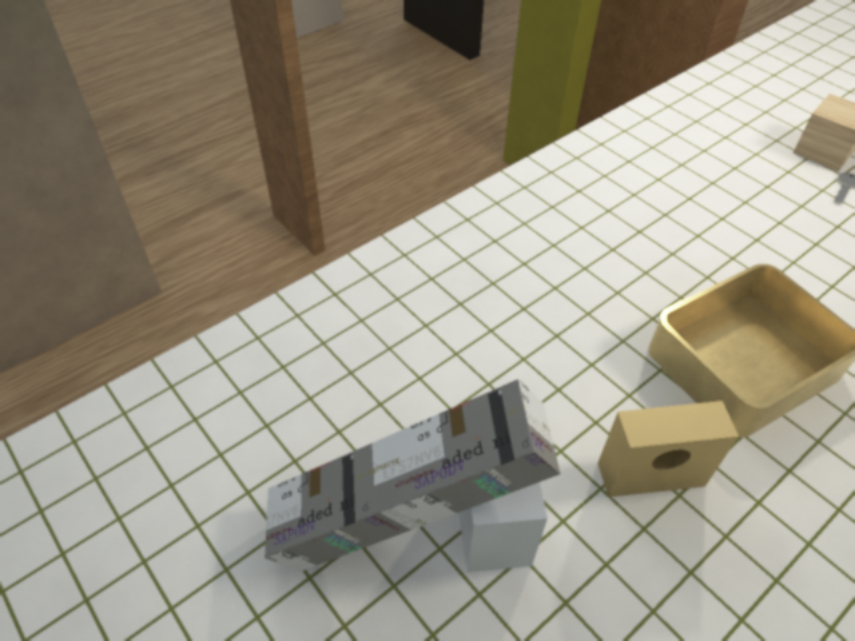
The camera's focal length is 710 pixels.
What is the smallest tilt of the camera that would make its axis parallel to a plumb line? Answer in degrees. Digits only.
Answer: 40
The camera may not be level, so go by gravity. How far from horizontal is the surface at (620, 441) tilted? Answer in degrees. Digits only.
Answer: 89
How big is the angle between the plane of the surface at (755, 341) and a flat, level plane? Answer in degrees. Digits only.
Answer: 0
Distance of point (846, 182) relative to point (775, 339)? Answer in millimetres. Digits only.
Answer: 250
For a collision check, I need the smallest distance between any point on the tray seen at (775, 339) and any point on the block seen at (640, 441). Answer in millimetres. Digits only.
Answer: 35
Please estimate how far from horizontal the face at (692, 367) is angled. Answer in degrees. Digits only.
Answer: 90
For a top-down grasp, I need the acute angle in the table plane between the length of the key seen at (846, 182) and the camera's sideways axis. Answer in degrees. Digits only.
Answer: 63
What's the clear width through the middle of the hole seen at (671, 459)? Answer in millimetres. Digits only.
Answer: 26
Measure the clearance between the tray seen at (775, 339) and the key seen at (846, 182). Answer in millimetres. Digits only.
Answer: 174
